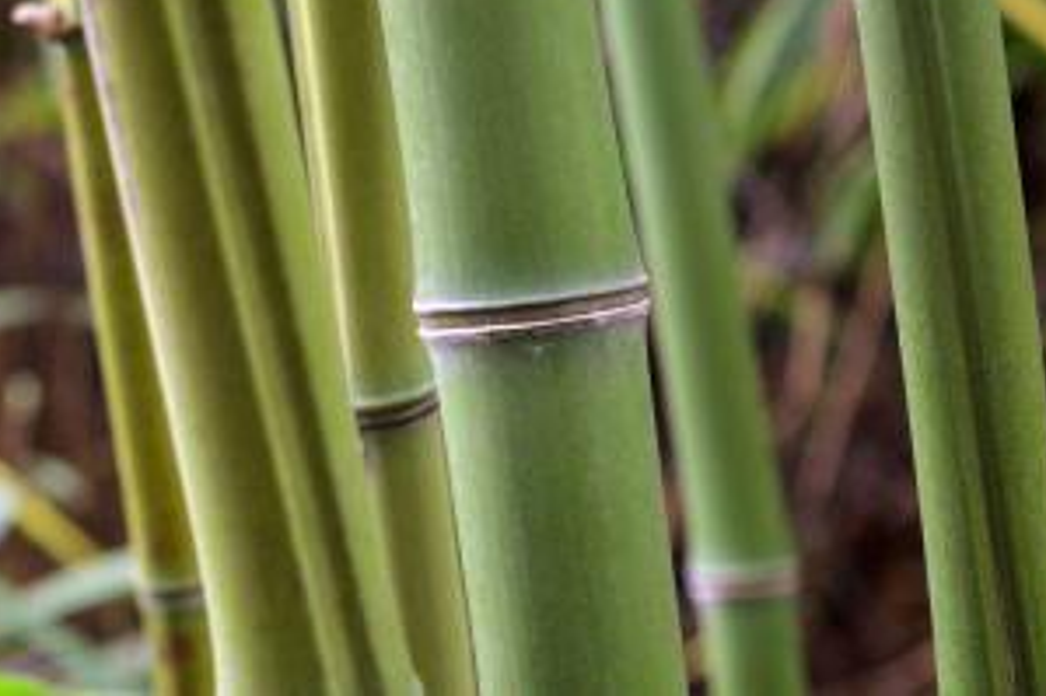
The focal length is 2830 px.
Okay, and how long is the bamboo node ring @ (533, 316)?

4.1 cm

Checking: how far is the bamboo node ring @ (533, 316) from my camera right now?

50.5 cm

